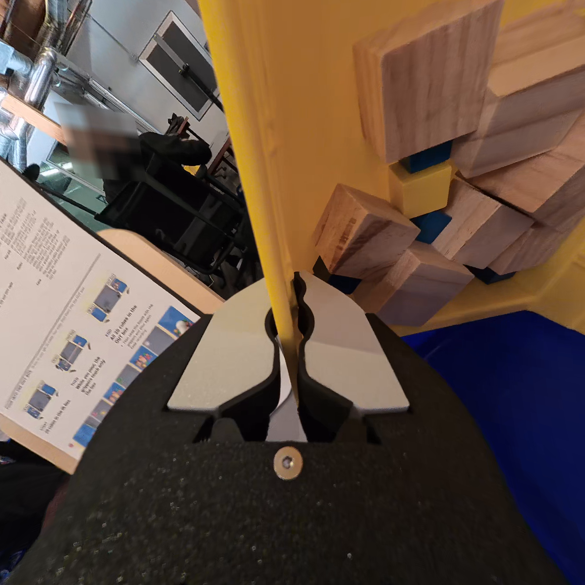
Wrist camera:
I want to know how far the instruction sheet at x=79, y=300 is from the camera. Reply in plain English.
Its depth is about 28.4cm.
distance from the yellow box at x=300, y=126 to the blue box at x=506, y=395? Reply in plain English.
Just about 26.4cm.
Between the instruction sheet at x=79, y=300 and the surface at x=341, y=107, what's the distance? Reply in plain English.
Roughly 33.1cm.
